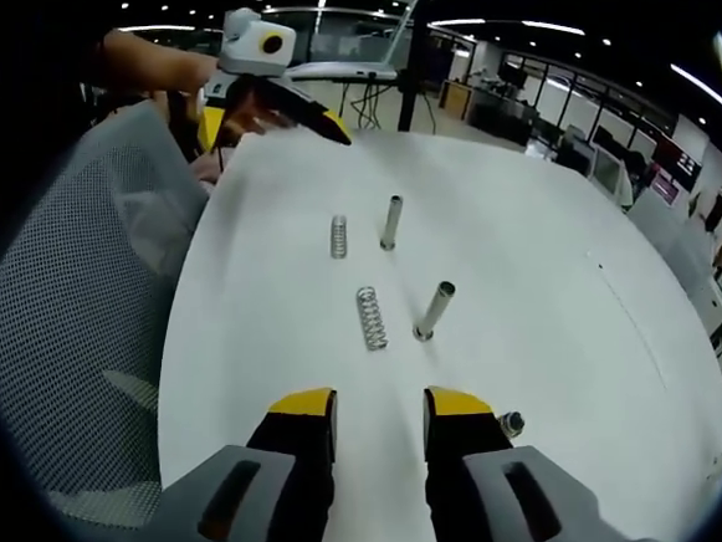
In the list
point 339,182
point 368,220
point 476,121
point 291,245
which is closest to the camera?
point 291,245

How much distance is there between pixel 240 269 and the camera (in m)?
0.233

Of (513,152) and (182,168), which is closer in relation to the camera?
(182,168)

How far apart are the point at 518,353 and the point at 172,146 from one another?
1.494 ft

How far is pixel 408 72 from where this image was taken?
544 millimetres

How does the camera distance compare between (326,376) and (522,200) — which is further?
(522,200)

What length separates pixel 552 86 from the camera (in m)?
3.360

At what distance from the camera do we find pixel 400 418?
0.156 m

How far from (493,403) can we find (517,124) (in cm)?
533.2

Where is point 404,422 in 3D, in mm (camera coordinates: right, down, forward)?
(28, 101, 154)

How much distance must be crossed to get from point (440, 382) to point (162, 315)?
0.258 metres

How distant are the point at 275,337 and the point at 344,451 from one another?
3.87 inches

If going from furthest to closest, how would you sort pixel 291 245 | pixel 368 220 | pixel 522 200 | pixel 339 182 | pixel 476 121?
1. pixel 476 121
2. pixel 522 200
3. pixel 339 182
4. pixel 368 220
5. pixel 291 245

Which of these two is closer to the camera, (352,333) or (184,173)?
(352,333)

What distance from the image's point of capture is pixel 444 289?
166mm

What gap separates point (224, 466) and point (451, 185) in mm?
453

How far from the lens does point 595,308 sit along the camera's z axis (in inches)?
9.67

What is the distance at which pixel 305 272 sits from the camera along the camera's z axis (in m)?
0.239

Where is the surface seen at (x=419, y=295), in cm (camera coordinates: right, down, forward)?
(5.3, 2.2, 23.5)

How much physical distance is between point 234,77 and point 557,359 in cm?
42.8

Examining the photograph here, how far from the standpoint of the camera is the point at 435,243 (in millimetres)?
291

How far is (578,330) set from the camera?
8.63 inches

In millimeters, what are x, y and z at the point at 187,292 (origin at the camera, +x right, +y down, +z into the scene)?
(-162, 19, 206)
